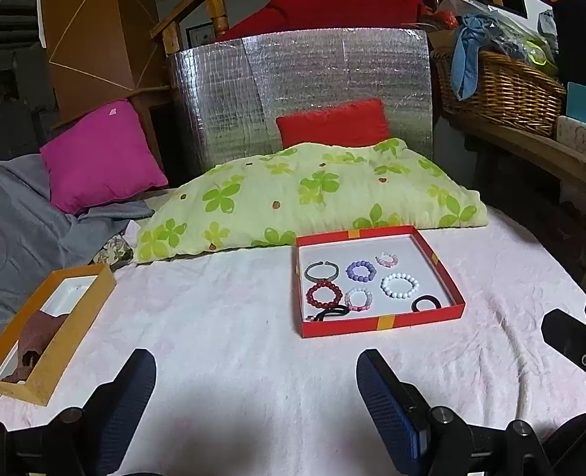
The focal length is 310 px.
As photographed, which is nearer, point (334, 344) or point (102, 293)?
point (334, 344)

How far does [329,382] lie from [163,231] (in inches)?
21.24

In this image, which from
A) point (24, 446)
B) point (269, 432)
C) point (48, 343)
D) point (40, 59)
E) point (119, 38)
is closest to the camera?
point (24, 446)

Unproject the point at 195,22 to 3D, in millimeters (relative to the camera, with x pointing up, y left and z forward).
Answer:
(3290, 1296, 3570)

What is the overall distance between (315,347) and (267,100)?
1001mm

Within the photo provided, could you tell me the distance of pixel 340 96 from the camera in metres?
1.107

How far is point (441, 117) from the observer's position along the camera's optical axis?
3.631 ft

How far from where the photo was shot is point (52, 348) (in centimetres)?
38.2

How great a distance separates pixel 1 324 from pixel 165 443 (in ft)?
1.643

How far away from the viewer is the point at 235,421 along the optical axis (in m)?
0.328

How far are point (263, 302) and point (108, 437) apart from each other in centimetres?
47.2

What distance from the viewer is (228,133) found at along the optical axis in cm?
119.4

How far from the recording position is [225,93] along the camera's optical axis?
110.9 cm

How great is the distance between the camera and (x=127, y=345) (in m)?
0.453

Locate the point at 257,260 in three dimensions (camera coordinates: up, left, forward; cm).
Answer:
(-4.8, 7.7, 65.6)

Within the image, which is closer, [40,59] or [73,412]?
[73,412]

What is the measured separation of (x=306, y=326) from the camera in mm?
432

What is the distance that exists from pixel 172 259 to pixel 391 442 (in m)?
0.702

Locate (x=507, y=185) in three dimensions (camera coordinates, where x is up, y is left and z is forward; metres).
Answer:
(0.245, -0.913, 1.055)

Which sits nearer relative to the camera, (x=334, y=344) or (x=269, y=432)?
(x=269, y=432)

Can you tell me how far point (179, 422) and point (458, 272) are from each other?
21.92 inches

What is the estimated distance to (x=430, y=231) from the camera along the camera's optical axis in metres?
0.689

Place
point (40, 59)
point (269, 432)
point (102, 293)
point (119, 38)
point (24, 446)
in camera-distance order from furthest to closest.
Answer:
point (40, 59) > point (119, 38) > point (102, 293) > point (269, 432) > point (24, 446)
